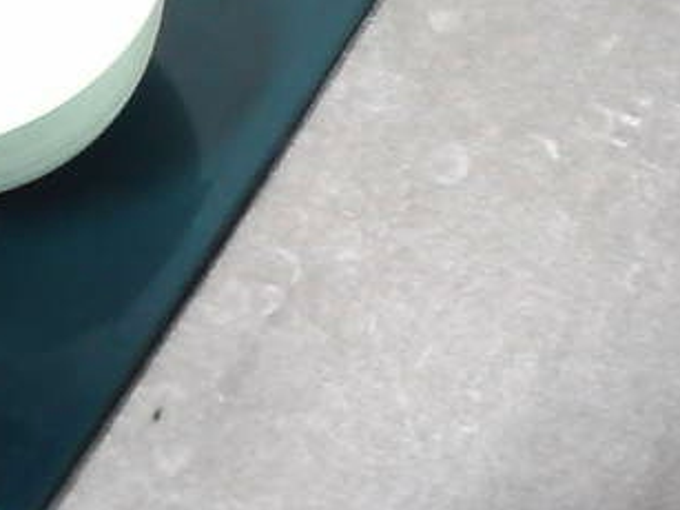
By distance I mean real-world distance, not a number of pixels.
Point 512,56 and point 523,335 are 0.100 m apart.
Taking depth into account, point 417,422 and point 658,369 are 0.069 m apart.
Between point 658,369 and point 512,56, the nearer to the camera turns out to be point 658,369.
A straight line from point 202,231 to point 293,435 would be 0.065 m long.
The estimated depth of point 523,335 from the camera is 0.283 m.
